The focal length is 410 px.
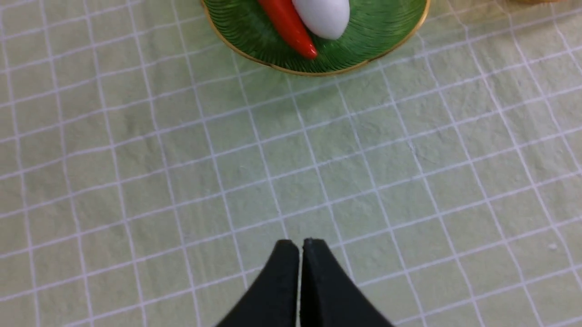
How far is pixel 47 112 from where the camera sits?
1.395 feet

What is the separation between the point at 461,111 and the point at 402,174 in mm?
90

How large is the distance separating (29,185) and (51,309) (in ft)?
0.40

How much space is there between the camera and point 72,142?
415 mm

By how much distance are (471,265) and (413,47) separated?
22.2 cm

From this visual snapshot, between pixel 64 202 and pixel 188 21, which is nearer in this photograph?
pixel 64 202

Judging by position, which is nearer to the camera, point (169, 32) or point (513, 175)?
point (513, 175)

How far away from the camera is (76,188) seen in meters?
0.40

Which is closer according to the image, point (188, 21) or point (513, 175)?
point (513, 175)

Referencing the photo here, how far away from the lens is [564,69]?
1.379 ft

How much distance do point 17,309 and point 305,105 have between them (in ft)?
1.09

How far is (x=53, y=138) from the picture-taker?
41.7 cm

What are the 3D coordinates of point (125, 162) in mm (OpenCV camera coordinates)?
(-166, -6, 408)

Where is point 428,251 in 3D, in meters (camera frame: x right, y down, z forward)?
(0.124, 0.076, 0.378)

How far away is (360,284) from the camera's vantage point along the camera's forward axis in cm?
37.2

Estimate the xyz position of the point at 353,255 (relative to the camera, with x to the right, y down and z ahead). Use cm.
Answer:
(5.7, 8.1, 37.9)

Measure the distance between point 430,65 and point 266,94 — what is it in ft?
0.56

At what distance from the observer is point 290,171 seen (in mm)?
400

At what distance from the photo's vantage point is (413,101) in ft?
1.36

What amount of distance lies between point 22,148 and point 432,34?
0.44 metres

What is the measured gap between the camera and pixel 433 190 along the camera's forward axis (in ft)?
1.29
